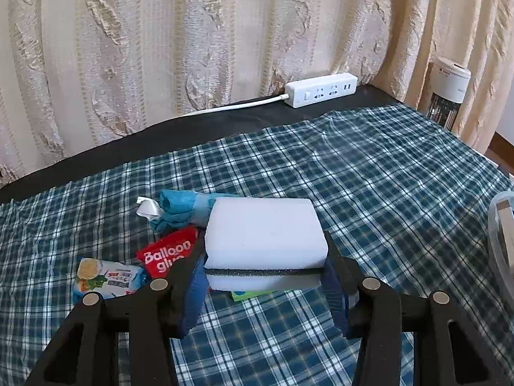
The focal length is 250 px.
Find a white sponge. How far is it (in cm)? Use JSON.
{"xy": [261, 244], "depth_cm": 9.6}
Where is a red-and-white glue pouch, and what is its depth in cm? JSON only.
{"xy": [160, 255], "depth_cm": 19.9}
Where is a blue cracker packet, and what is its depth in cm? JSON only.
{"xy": [110, 278], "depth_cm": 17.6}
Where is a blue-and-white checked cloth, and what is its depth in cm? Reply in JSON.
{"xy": [400, 194], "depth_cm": 28.3}
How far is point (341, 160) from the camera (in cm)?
33.9
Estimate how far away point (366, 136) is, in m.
0.387
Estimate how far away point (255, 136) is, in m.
0.385
